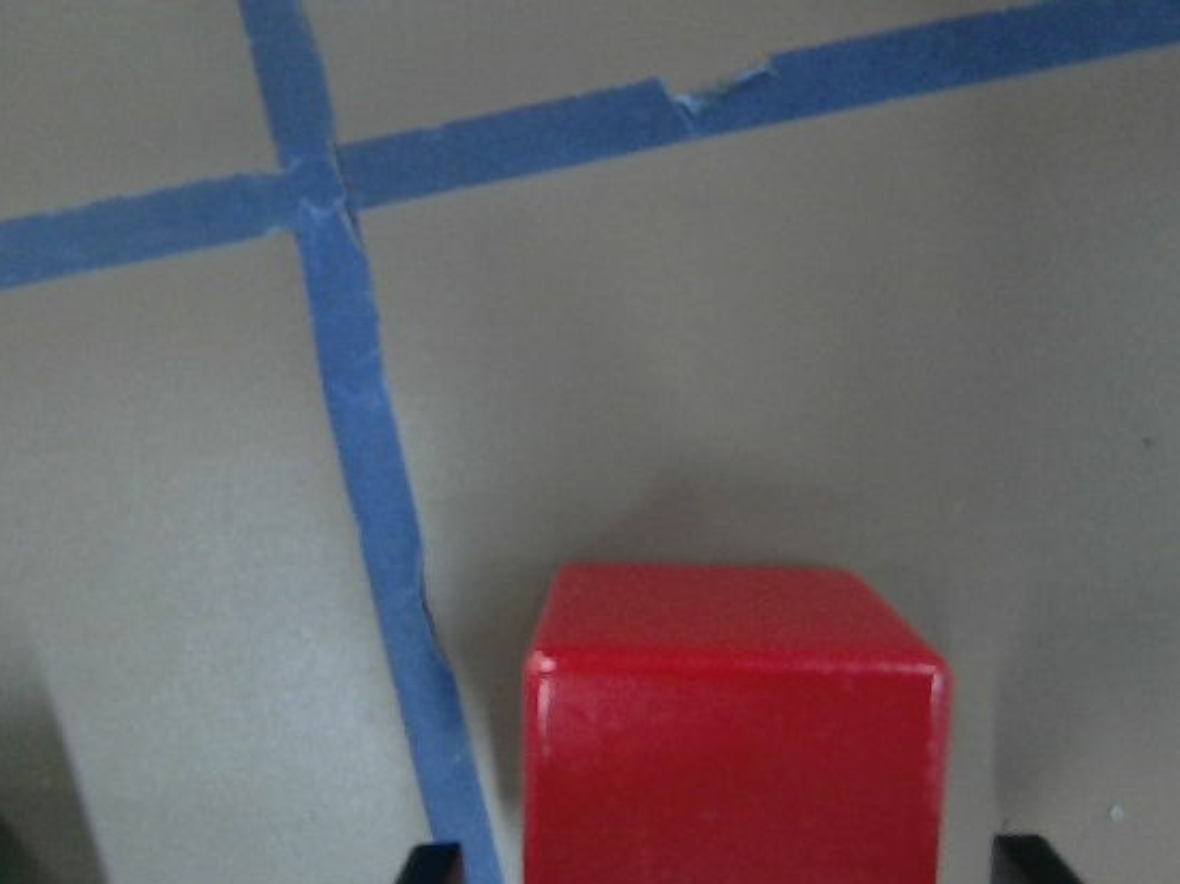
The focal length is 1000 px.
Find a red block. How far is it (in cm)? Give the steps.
Position in the image: (737, 726)
Edge pixels: (527, 794), (938, 797)
Size in the image = √((938 − 527)² + (797 − 794)²) = 411 px
Real size ≈ 4.7 cm
Distance from the camera = focal length × real size ÷ size in the image = 1000 × 4.7 ÷ 411 = 11.4 cm
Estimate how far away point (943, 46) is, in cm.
14.8
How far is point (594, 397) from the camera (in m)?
0.156
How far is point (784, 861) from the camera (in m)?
0.115
